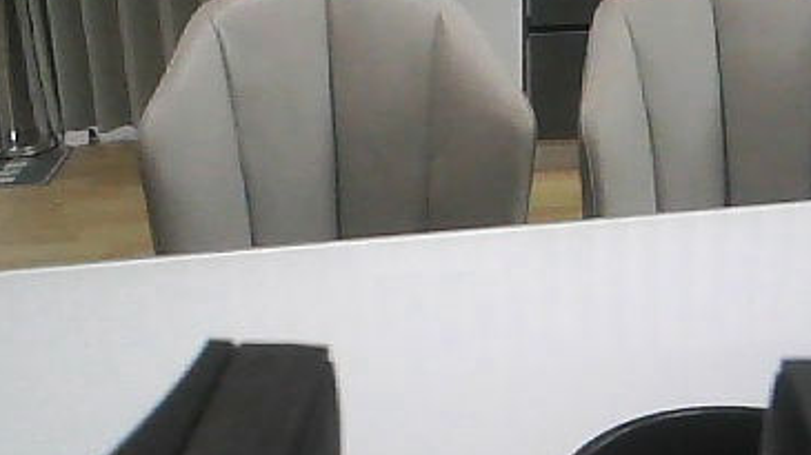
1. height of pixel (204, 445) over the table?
~11.8 inches
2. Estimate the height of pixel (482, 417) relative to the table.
~0.0 inches
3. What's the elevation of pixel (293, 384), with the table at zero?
~11.8 inches
